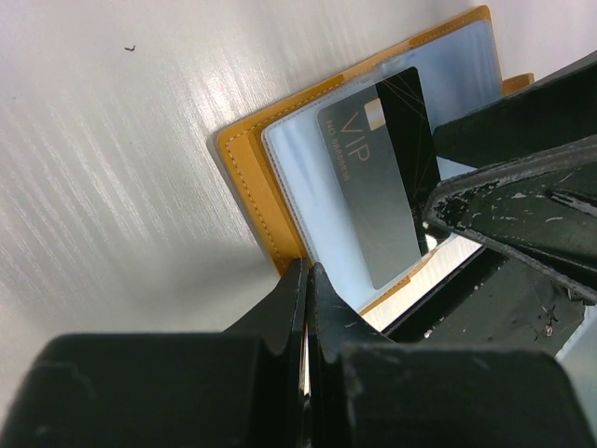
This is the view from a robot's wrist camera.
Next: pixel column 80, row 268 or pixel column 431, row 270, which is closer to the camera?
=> Pixel column 80, row 268
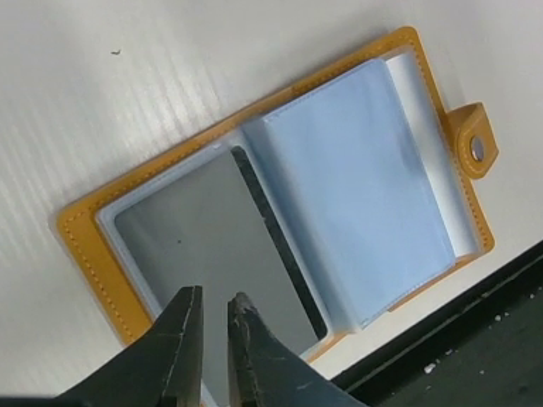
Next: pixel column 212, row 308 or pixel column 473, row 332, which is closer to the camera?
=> Pixel column 212, row 308
